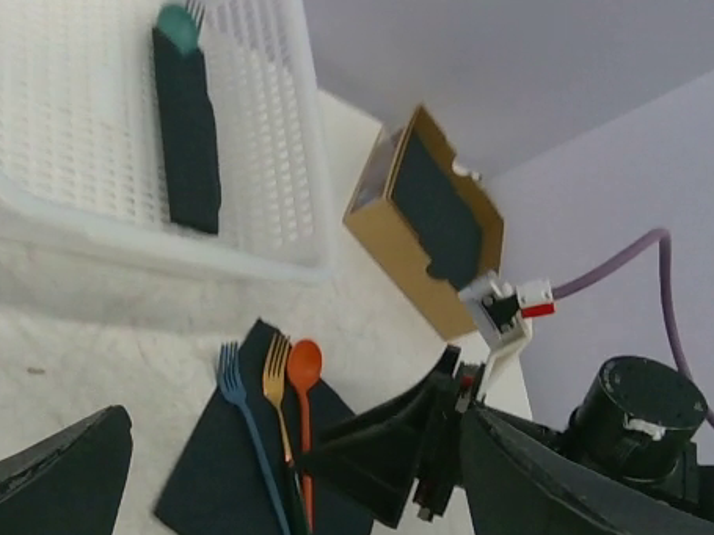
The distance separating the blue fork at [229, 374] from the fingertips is 34 cm.
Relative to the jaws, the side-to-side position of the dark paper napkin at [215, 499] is 7 cm left.
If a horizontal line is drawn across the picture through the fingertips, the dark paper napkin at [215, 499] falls below it.
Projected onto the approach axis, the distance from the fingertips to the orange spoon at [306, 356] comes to 26 cm.
